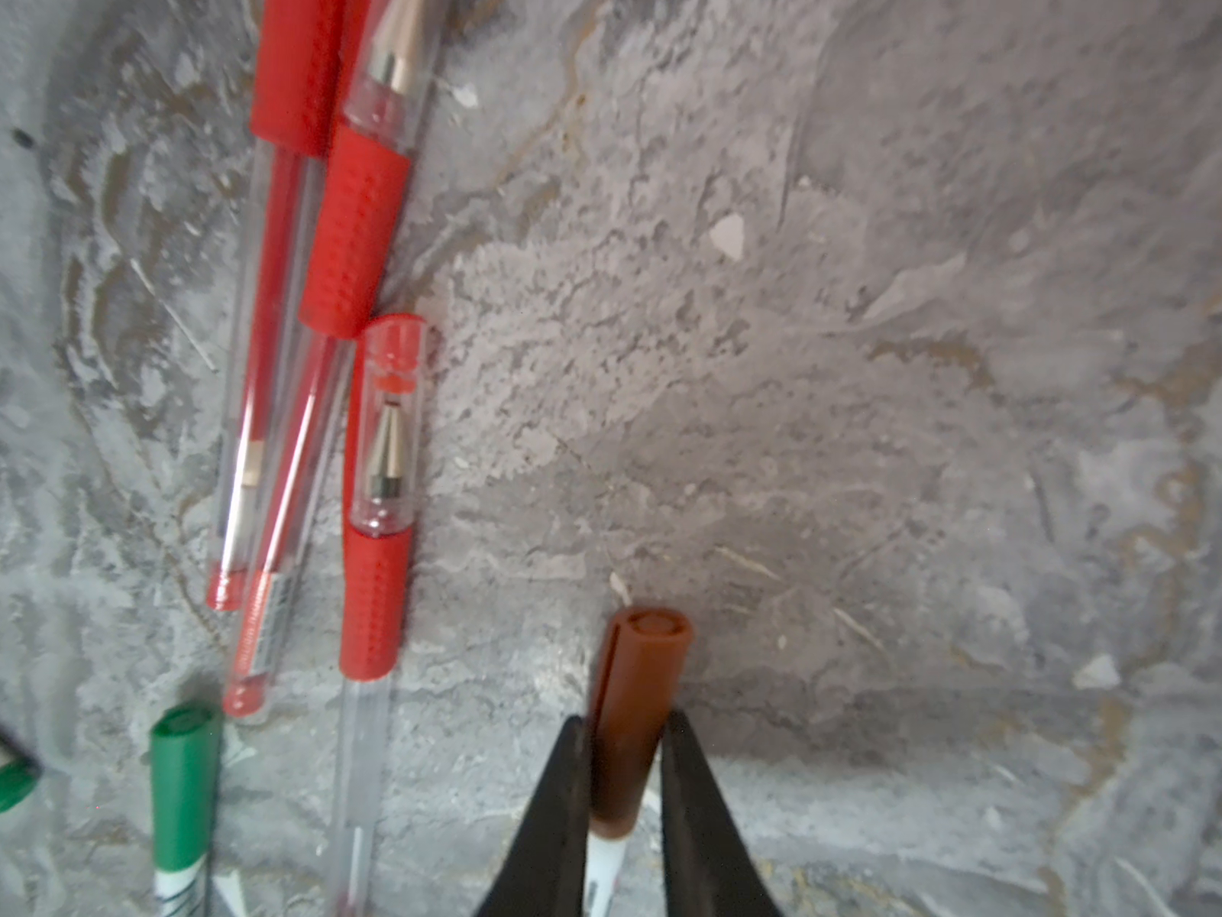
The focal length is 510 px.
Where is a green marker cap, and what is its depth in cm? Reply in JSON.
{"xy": [187, 730], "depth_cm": 11.4}
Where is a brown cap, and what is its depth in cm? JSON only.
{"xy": [651, 635], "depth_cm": 8.3}
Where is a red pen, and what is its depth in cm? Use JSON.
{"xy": [248, 383], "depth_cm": 9.2}
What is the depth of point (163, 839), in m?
0.12
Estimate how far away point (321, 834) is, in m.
0.12
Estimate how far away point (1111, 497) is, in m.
0.07
